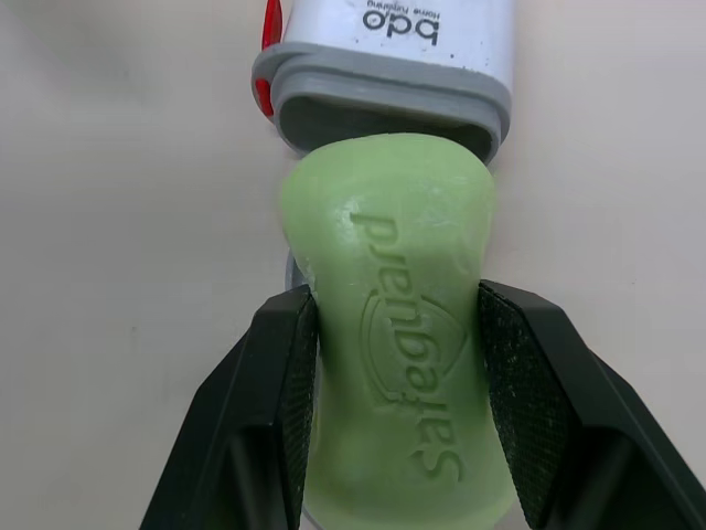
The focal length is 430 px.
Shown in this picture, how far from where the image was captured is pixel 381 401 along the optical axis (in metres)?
0.085

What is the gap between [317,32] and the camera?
0.356 ft

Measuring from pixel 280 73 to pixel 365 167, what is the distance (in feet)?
0.127

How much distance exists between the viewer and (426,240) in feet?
0.280

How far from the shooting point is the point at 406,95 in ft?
0.344

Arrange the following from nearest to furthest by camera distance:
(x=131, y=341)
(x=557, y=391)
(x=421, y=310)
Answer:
1. (x=557, y=391)
2. (x=421, y=310)
3. (x=131, y=341)

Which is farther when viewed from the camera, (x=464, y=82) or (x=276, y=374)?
(x=464, y=82)

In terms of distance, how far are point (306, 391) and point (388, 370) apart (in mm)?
17

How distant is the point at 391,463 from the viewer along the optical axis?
86mm

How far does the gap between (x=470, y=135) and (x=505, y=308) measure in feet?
0.178

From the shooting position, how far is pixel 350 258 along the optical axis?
86mm

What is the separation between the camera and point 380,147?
9.9cm

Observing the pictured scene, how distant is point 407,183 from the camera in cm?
8.9

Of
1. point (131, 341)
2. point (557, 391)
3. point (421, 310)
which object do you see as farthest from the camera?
point (131, 341)

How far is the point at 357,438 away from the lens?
8.6 centimetres

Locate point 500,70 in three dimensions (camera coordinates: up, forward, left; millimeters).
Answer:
(49, 108, -37)

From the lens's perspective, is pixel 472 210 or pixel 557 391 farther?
pixel 472 210

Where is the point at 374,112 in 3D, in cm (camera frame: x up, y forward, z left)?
(3.9, 10.9, -0.5)

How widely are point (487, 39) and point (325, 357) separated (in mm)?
89

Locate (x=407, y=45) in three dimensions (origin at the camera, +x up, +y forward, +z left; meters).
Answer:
(0.055, 0.107, -0.013)

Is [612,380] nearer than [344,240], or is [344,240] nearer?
[612,380]

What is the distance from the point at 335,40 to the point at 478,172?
0.161 ft
